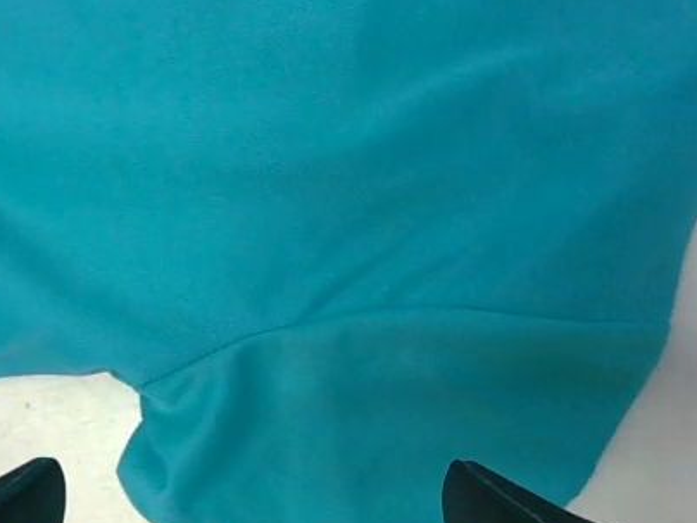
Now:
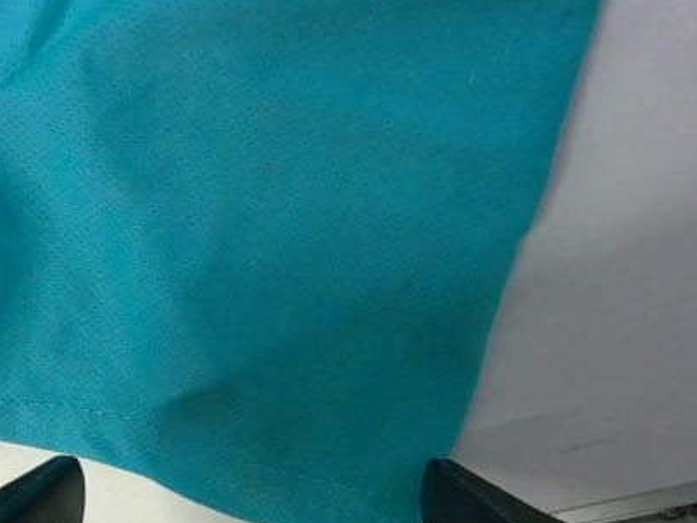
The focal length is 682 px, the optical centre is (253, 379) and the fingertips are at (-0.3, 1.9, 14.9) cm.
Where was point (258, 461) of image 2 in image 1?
out of view
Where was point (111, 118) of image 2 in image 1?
[343, 367]
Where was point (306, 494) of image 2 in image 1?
out of view
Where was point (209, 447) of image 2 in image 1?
out of view
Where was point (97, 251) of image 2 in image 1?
[297, 434]
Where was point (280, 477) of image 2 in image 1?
out of view
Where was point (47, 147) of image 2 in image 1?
[293, 370]
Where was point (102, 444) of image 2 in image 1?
out of view
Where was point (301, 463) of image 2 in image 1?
out of view
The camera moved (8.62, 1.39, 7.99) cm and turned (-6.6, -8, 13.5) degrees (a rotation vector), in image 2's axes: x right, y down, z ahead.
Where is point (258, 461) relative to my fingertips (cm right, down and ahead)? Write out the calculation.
Same point in image 1: out of view, so can't triangulate
Depth ≈ 16.1 cm
Right of the camera = (x − centre x) × depth / focal length = (258 − 253) × 16.1 / 682 = 0.1 cm
Down from the camera = (y − centre y) × depth / focal length = (461 − 379) × 16.1 / 682 = 1.9 cm
From the fingertips = (right, down, depth) − fingertips = (0.1, 1.9, 16.1) − (-0.3, 1.9, 14.9) = (0.4, 0.0, 1.2) cm
Would the fingertips close on that exact spot? maybe
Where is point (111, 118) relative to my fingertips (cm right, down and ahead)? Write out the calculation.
Same point in image 1: (343, 367)
Lens distortion: small
Corrected for the turn = (343, 367) rotated by (6.6, 8, -13.5) degrees = (428, 254)
Disparity in x = 428 − 111 = 317 px
Pixels from centre = 428 − 253 = 175 px
Depth = (focal length × move right − pixels from centre × move ahead) / disparity = (682 × 8.62 − 175 × 7.99) / 317 = (5878.84 − 1398.25) / 317 = 4480.59 / 317 = 14.1 cm
Right of the camera = (x − centre x) × depth / focal length = (111 − 253) × 14.1 / 682 = -2.9 cm
Down from the camera = (y − centre y) × depth / focal length = (118 − 379) × 14.1 / 682 = -5.4 cm
From the fingertips = (right, down, depth) − fingertips = (-2.9, -5.4, 14.1) − (-0.3, 1.9, 14.9) = (-2.6, -7.3, -0.8) cm
Would the fingertips close on that exact spot? no
